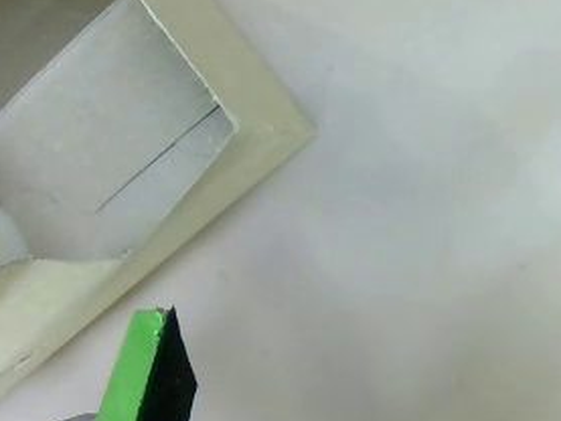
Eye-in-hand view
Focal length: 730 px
From the viewpoint of this shot, is point (375,326) under 4 inches away? (Y/N)
=> N
Find the depth of point (557,199).
=> The camera is 8.8 inches from point (557,199).
What's the range from the camera to point (436,102)?
=> Estimated at 9.1 inches.
Work out how far point (207,3) is from the camera's viewpoint.
=> 9.0 inches, roughly.
Along the viewing direction, how far away is point (434,73)?
=> I'd estimate 9.1 inches.
Point (442,124): more than 6 inches from the lens or not? (Y/N)
=> Y
What is the direct line distance between point (557,199) and point (286,118)?
=> 3.6 inches
Estimate depth: point (286,118).
=> That's 8.3 inches.
